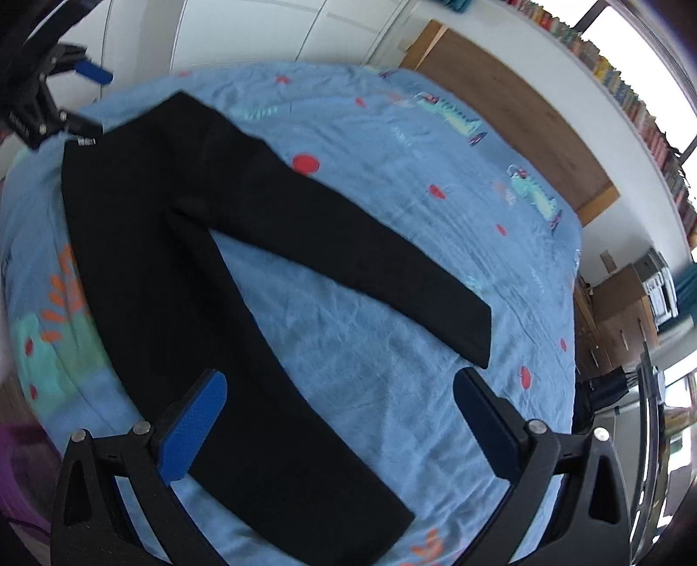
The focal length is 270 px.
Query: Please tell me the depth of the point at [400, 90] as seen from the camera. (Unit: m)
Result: 0.889m
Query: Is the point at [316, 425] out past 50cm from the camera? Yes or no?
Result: no
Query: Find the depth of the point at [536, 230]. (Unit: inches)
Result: 31.4in
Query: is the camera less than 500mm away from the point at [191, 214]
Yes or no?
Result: yes
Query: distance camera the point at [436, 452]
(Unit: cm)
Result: 26.1cm
